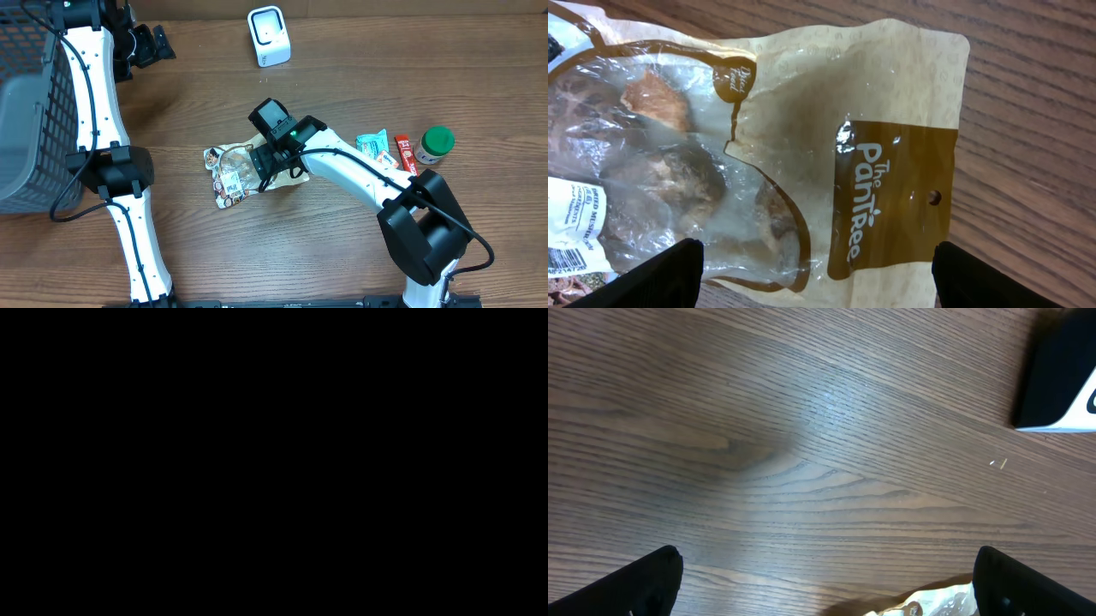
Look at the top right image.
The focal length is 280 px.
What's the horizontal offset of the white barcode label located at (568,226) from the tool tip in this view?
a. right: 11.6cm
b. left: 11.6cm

b

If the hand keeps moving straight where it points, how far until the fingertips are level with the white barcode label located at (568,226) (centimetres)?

2.9cm

